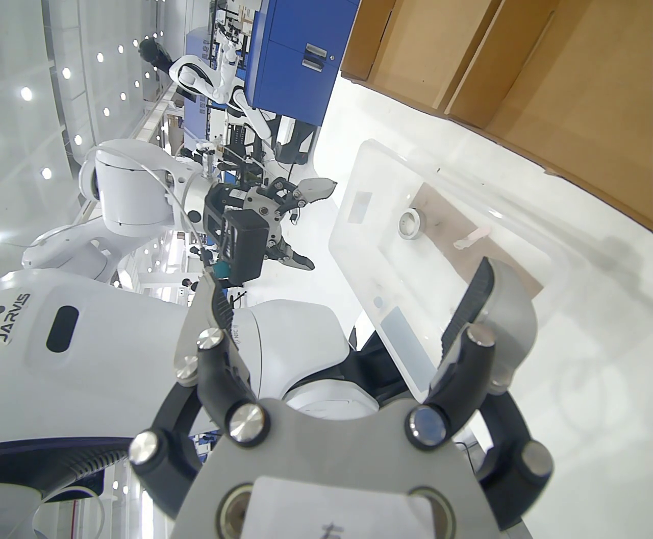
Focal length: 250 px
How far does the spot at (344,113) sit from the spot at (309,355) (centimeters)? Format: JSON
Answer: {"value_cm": 55.3}
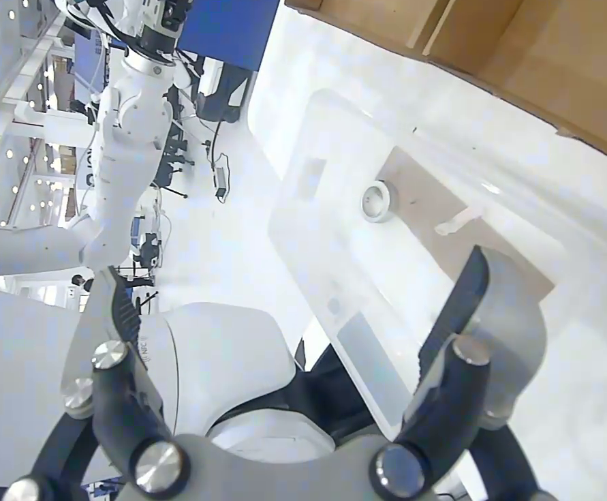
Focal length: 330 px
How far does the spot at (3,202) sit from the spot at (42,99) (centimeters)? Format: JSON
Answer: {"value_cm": 167.5}
